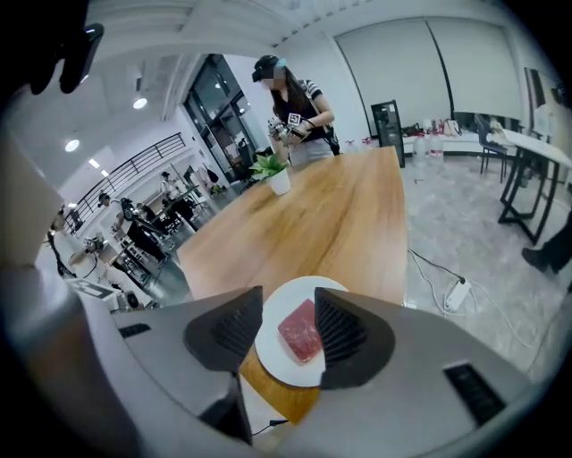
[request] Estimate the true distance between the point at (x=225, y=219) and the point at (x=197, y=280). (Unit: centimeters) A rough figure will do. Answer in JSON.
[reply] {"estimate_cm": 39}
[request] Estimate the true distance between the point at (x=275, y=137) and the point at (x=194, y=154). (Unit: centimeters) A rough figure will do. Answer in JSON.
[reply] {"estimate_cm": 614}
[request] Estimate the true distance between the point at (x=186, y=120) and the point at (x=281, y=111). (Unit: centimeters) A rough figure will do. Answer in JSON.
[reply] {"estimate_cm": 628}
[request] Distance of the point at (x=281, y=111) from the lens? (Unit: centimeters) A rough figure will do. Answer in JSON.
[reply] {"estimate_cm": 81}
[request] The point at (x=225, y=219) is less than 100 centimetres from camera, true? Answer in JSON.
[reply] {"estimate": true}
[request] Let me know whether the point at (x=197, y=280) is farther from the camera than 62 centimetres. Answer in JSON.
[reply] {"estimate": false}
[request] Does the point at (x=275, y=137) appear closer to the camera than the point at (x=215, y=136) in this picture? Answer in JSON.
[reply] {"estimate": true}
